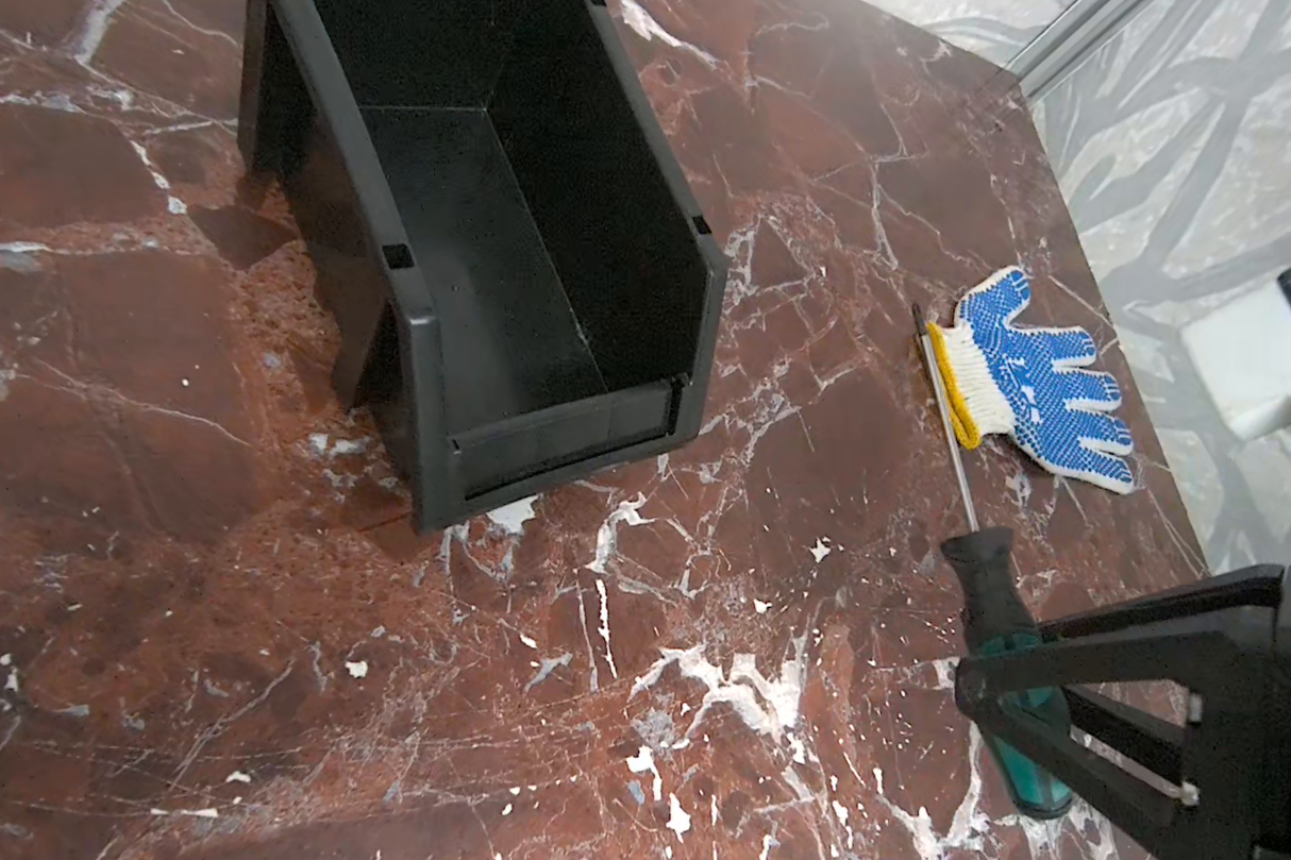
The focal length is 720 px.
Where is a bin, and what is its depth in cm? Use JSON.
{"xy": [591, 149], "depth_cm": 27.6}
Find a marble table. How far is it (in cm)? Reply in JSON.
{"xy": [38, 558], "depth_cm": 19.6}
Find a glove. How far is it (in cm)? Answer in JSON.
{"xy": [1033, 383], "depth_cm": 48.4}
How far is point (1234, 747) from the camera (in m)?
0.17
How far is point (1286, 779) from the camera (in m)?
0.16
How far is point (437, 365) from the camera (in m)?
0.20
